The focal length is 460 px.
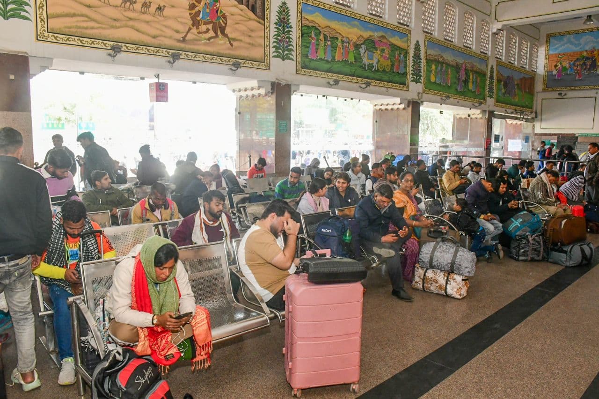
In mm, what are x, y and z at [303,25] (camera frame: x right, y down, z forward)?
(95, -4739, 12492)

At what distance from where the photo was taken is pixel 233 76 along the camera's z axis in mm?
11141

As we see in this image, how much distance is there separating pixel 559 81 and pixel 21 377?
2895 cm

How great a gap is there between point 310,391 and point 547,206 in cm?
756

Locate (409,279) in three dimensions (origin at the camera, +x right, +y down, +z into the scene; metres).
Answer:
(1.47, 1.06, 6.14)

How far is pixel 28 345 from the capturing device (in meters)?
3.42

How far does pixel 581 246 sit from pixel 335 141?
10.7 meters

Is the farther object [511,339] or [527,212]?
[527,212]

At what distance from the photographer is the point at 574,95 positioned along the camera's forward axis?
25234mm

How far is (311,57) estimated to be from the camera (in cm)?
1293

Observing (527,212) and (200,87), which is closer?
(527,212)

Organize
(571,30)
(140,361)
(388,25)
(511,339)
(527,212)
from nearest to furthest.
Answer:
(140,361) < (511,339) < (527,212) < (388,25) < (571,30)

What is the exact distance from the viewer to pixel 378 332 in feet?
15.0

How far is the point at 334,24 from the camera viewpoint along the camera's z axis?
43.9 ft

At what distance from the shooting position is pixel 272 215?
13.0ft

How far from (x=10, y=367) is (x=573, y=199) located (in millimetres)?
11257

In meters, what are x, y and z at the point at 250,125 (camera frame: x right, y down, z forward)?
(-1.41, -2.11, 13.15)

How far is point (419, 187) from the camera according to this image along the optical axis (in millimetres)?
8273

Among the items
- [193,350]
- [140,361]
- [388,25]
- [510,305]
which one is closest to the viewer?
[140,361]

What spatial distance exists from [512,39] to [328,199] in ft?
70.2

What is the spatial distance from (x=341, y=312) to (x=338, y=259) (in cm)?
38

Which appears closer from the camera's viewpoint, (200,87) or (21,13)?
(21,13)

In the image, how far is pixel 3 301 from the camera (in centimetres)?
408
